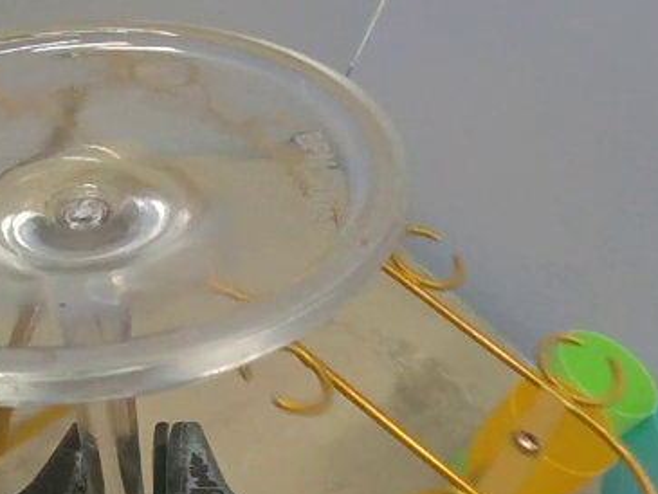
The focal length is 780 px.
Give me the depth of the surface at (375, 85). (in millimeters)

Depth: 973 mm.

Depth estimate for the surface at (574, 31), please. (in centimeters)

About 81.9 cm from the camera.

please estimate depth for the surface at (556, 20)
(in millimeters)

I'd say 825 mm.

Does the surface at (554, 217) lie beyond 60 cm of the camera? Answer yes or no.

yes

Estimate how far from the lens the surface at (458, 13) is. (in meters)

About 0.884 m.

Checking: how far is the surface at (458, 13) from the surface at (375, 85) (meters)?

Approximately 0.133 m.

